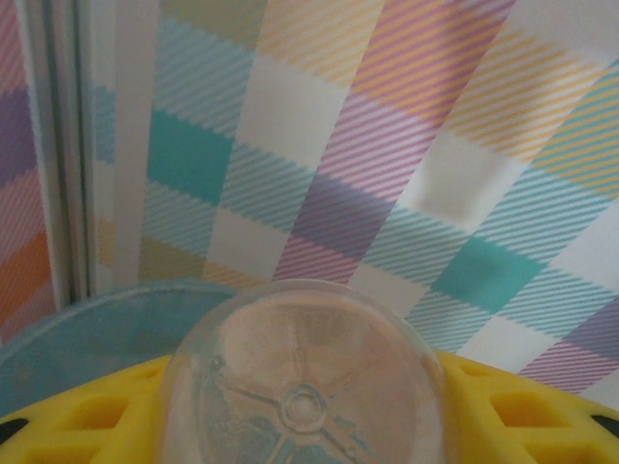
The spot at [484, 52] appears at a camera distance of twelve inches.
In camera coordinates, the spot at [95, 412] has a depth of three inches.
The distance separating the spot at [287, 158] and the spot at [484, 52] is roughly eight inches.
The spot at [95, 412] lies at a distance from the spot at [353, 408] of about two inches.
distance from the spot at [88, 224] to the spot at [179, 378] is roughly nineteen inches
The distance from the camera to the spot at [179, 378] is three inches.
